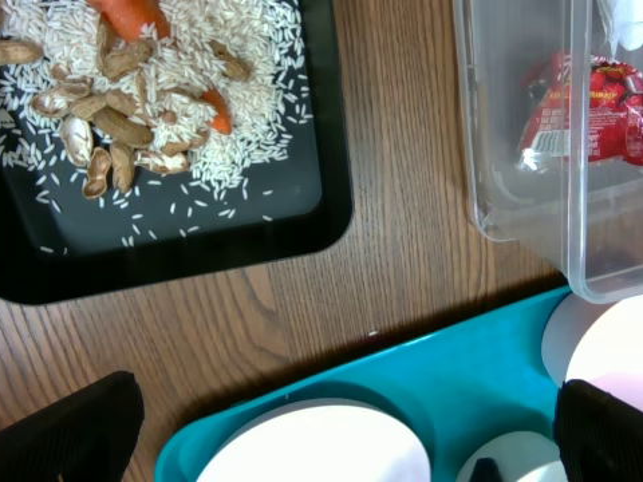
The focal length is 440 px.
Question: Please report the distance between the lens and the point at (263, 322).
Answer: Roughly 11.5 in.

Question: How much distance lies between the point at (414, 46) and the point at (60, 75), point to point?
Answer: approx 7.4 in

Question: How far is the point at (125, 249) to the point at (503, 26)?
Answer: About 10.2 in.

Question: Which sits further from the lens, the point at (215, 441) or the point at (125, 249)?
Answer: The point at (215, 441) is more distant.

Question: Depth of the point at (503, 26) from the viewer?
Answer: Estimated at 9.8 in.

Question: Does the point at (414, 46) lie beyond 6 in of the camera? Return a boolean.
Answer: true

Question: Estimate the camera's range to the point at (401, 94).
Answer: It's roughly 10.2 in from the lens.

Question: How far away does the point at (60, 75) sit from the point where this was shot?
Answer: Looks like 8.7 in.

